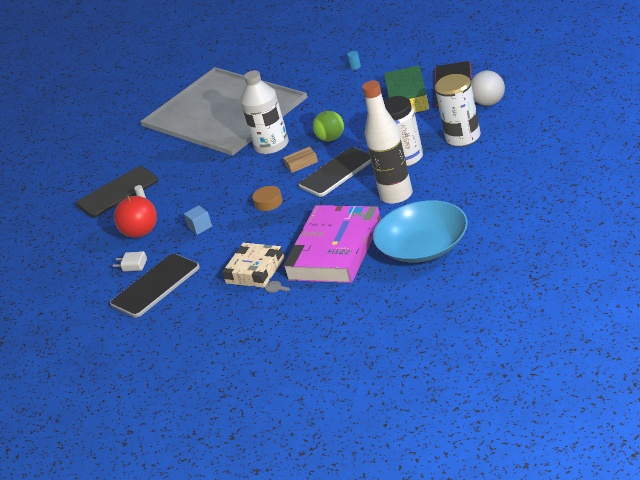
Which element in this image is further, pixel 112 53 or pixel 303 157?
pixel 112 53

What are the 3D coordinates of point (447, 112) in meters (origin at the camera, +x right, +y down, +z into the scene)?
(0.233, -0.233, 2.885)

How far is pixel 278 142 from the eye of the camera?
304.7cm

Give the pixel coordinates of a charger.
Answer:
(132, 261)

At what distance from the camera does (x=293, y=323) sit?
8.576ft

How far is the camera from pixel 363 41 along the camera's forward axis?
10.922 feet

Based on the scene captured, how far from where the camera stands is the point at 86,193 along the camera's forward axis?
3.085 m

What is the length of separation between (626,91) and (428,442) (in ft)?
3.122

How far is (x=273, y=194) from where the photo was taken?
2900 mm

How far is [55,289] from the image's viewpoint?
284.5 cm

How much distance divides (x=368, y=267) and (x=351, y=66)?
2.237ft

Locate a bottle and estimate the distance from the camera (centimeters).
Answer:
(263,115), 300.5 centimeters

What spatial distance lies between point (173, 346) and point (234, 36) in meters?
1.048

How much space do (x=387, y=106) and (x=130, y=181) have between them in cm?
54.6

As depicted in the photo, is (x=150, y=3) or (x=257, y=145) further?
(x=150, y=3)

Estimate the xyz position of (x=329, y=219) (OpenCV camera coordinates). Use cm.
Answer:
(1.7, -3.6, 277.6)

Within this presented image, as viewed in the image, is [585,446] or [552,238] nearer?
[585,446]

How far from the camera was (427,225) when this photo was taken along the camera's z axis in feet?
8.988

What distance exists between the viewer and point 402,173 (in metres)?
2.800
